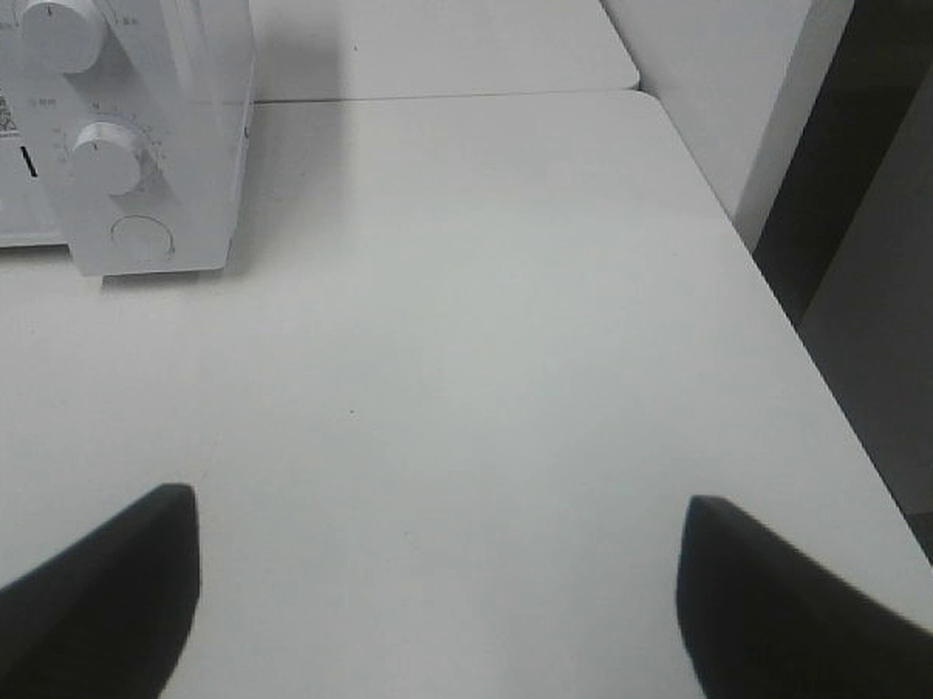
Operator: how much left or right till im lined up with the round button seen at (64, 31)
Measure in cm.
Robot: 17.7 to the left
Operator: Quick one: fingertip distance to the microwave seen at (101, 112), in cm?
Robot: 38.5
Operator: what depth is the round button seen at (64, 31) at
Measure in cm.
Robot: 37.3
